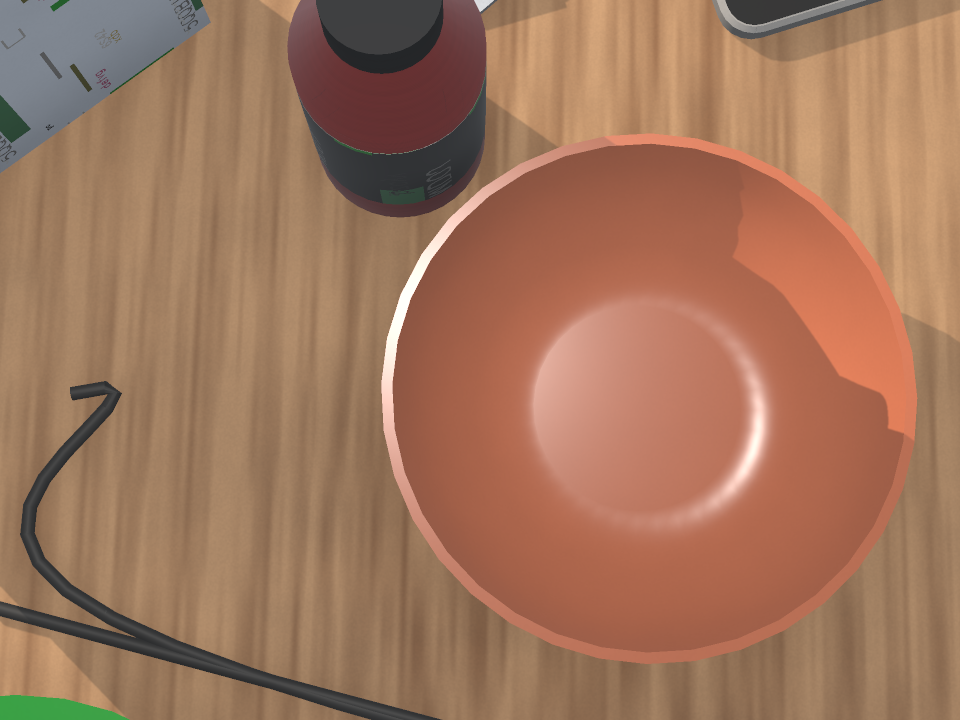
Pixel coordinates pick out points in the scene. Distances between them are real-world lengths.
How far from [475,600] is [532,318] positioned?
0.276 feet

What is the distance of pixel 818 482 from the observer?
0.44 m

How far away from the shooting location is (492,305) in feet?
1.49

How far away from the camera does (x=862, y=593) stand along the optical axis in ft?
1.48

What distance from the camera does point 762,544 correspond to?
0.44 meters

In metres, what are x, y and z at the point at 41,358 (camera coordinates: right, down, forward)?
(-0.130, 0.000, 0.462)

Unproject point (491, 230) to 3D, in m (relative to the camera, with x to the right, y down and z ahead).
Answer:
(0.003, -0.037, 0.443)

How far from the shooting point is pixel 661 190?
1.474 ft

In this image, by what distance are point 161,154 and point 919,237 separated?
0.23 metres

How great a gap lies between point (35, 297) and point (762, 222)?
21.6 centimetres

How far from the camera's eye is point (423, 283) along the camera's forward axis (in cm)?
43.1

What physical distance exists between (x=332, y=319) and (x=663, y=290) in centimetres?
9.9

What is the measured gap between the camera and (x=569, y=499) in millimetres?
452

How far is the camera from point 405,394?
431mm

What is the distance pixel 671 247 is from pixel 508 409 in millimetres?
68

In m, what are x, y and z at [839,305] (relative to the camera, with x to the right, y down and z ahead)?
(0.102, -0.015, 0.442)

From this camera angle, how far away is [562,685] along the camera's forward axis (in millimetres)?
447

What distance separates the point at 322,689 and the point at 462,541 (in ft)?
0.20
